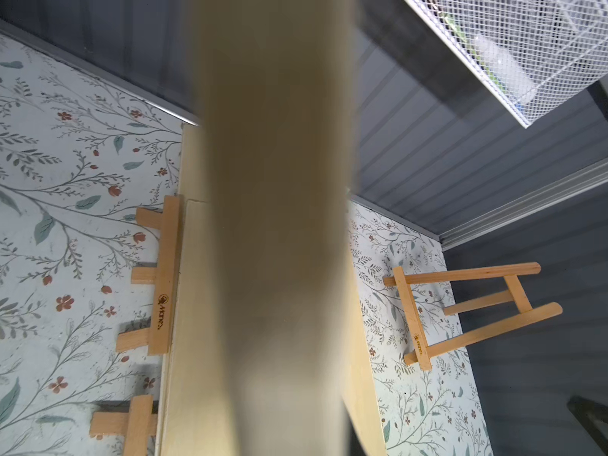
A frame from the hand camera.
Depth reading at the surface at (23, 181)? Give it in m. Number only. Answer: 0.31
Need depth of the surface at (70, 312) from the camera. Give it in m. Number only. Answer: 0.29
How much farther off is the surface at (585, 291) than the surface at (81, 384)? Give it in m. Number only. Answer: 0.28
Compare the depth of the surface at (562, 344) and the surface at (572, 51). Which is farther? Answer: surface at (562, 344)
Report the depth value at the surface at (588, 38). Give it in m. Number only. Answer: 0.29
